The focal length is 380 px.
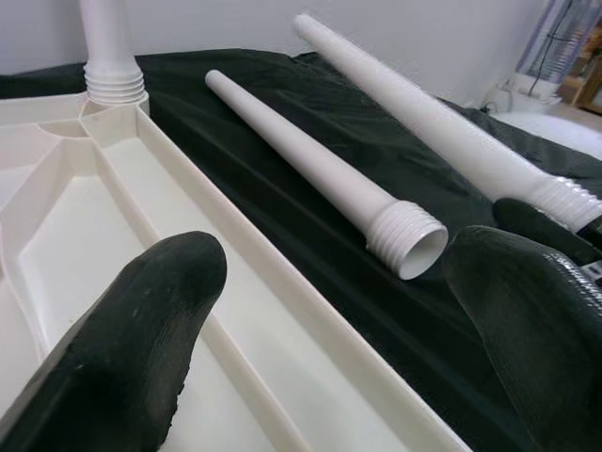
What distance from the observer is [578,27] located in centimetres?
110.1

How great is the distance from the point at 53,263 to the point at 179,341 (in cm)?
16.8

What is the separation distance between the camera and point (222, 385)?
0.156 m

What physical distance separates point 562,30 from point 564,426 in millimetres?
1404

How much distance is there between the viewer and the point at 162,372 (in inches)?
2.66

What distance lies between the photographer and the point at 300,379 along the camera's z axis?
0.554 ft

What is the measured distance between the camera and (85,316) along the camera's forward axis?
62mm

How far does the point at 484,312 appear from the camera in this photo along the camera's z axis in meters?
0.083

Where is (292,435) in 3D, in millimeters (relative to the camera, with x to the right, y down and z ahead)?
(-5, 80, 144)

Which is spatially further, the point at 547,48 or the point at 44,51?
the point at 547,48

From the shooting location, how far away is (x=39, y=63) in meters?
0.362

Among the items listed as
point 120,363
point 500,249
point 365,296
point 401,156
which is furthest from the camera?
point 401,156

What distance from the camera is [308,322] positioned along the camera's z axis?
189 mm

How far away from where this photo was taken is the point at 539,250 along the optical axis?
7.5 centimetres

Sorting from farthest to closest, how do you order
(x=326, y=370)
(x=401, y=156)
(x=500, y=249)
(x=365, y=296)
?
(x=401, y=156) > (x=365, y=296) > (x=326, y=370) > (x=500, y=249)

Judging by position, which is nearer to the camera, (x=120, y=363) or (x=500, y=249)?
(x=120, y=363)

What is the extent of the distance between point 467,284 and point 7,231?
0.229m

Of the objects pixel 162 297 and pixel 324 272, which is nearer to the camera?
pixel 162 297

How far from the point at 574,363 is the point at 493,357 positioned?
21mm

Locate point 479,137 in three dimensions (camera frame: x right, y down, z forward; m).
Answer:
(0.125, -0.062, 0.276)

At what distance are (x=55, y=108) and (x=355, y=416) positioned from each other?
0.282m

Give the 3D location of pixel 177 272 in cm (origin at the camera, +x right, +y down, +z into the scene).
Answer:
(-2.5, 0.9, 7.5)

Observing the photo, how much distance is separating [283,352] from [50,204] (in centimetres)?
16.8
